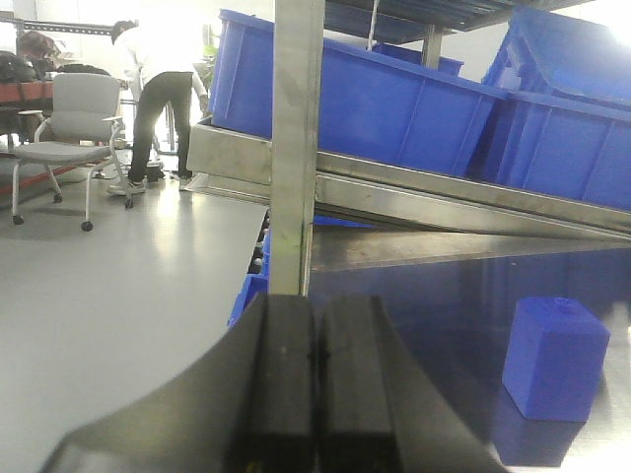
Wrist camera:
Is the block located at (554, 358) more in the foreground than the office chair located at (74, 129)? Yes.
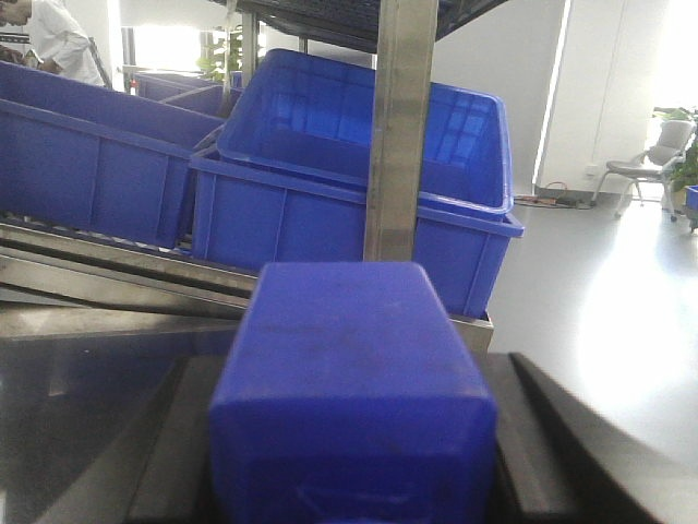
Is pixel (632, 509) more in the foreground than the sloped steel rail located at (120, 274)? Yes.
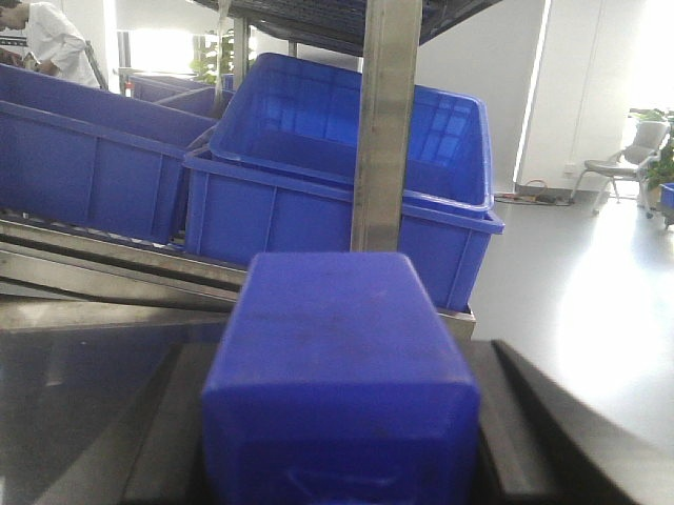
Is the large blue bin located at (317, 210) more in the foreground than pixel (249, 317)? No.
